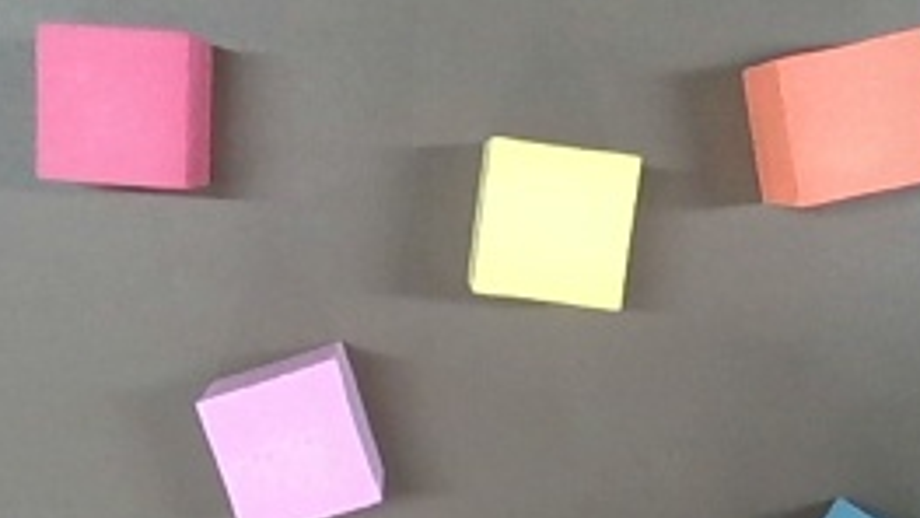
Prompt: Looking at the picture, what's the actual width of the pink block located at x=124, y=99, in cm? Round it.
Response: 7

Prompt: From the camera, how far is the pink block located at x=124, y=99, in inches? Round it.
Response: 21

